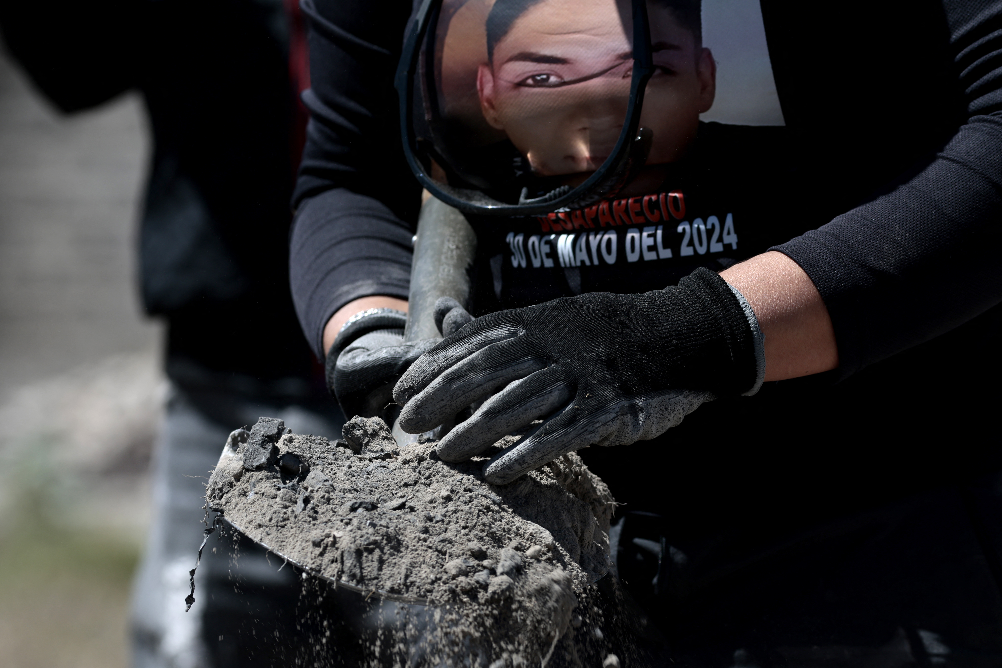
### What's the camera's distance to the black work glove at [585, 370]? Use centimetres.
76.3 centimeters

### What is the true 3D distance from the black work glove at [585, 370] to the point at [756, 91]? Use centimetres.
21.6 centimeters

### Report the point-to-point distance between the point at [950, 19] and the point at [781, 532]. Use centimetres.
34.0 centimeters

### Work out how far the point at [950, 19] is from the camera's viewpoint. Use centimetres.
76.4 centimeters

### What's the depth of the point at [594, 311] in this frame? Use centimetres.
77.9 centimeters

### What's the distance to the point at [781, 532] from the camera position? Use centimetres.
84.8 centimeters

### Depth reading at the point at [756, 91]? Use centimetres.
81.6 centimeters

